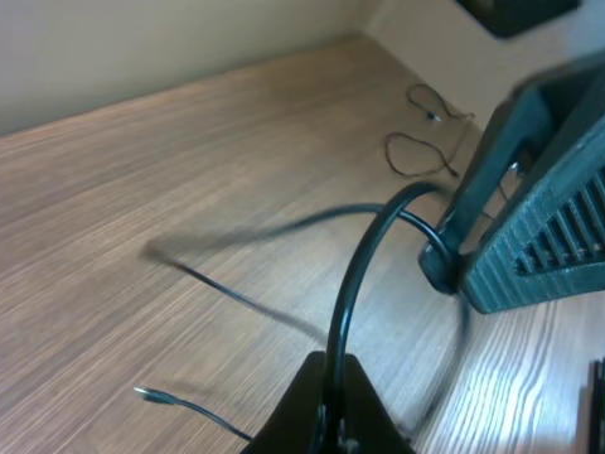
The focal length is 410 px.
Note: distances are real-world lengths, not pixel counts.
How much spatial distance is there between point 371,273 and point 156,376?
0.279 m

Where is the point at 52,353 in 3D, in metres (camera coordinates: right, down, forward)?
(-0.198, 0.101, 0.339)

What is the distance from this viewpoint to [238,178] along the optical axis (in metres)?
0.529

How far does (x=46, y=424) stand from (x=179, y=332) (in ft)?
0.380

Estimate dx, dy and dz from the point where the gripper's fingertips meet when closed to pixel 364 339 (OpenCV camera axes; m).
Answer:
(0.065, 0.094, 0.365)

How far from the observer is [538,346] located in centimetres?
57.0

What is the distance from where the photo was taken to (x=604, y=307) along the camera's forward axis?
0.701 m

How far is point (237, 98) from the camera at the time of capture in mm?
623

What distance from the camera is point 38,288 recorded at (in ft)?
1.195

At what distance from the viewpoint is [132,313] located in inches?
15.05

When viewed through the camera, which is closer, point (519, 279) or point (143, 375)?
point (519, 279)

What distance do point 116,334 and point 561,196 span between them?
1.188 ft

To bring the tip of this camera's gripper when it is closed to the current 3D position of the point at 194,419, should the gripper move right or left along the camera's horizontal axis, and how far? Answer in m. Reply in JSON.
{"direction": "left", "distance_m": 0.097}

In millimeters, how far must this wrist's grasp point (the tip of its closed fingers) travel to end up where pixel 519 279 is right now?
61

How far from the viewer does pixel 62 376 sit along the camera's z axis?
1.093 ft

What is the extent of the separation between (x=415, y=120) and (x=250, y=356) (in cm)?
60.7

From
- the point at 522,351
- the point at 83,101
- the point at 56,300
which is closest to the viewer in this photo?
the point at 56,300

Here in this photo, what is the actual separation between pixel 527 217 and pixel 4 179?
45.9 centimetres

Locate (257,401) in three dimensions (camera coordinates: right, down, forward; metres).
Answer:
(-0.040, 0.160, 0.377)

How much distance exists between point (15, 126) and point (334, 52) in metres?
0.596

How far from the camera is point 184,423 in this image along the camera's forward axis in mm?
345

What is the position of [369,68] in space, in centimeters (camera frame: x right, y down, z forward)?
(14.6, -34.1, 87.0)

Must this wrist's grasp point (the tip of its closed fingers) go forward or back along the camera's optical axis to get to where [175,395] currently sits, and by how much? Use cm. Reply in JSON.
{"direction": "forward", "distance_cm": 26.0}

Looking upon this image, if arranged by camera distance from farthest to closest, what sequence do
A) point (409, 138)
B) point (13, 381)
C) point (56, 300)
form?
point (409, 138) → point (56, 300) → point (13, 381)

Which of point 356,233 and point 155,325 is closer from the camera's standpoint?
point 155,325

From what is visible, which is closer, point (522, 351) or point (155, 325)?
point (155, 325)

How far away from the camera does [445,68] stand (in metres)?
0.921
